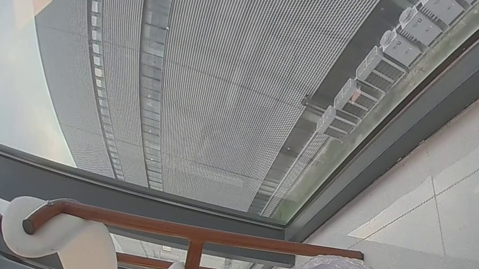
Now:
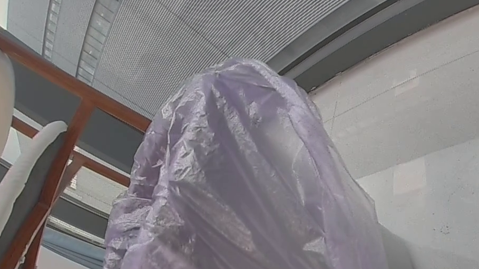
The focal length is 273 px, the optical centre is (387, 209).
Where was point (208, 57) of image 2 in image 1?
[286, 146]
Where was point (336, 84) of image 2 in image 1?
[424, 152]
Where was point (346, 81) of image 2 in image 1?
[435, 150]
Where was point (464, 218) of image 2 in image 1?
out of view
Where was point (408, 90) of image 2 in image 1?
out of view
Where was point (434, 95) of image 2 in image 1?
out of view
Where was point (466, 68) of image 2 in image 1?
out of view
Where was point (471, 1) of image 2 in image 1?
out of view
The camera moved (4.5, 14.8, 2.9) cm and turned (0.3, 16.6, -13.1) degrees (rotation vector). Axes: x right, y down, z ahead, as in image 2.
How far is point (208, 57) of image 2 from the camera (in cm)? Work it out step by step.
In image 1: (286, 146)
Lens distortion: too large to triangulate
Depth ~ 57.3 cm
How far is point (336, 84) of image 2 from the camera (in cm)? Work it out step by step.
In image 1: (424, 152)
Lens distortion: too large to triangulate
Depth ~ 53.5 cm
